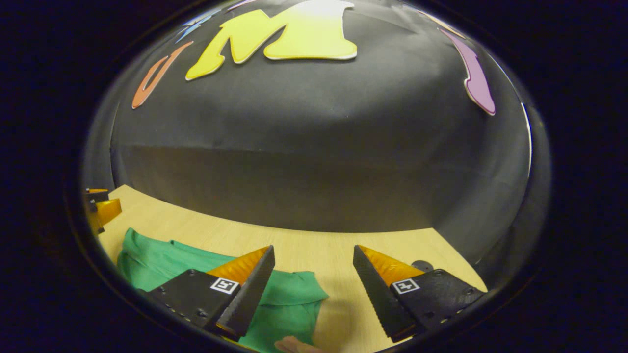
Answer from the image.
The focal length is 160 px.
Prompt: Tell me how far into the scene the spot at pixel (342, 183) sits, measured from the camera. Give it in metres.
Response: 0.236 m

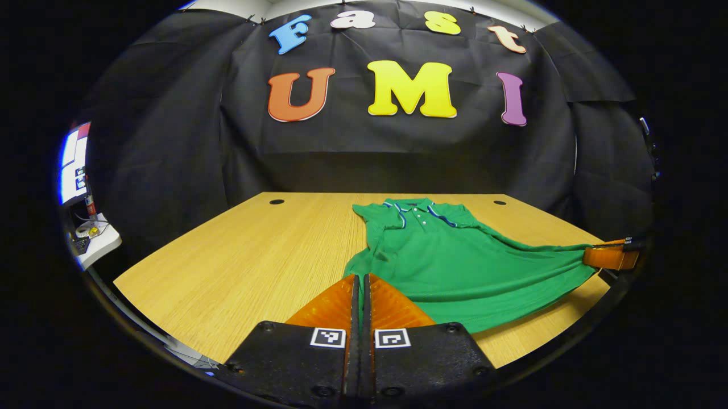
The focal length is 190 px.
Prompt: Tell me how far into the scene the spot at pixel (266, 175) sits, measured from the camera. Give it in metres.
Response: 0.670 m

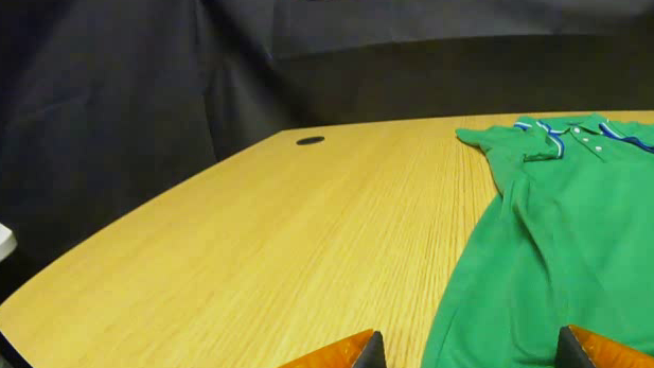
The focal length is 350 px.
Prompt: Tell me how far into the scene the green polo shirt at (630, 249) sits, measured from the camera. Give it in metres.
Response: 0.154 m

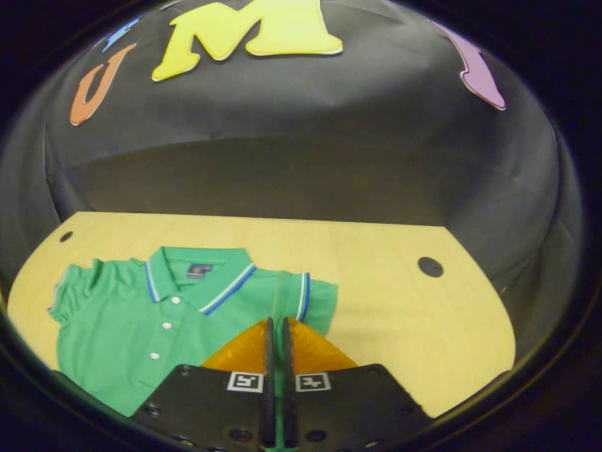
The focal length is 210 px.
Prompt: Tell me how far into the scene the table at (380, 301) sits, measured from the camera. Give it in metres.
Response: 0.235 m

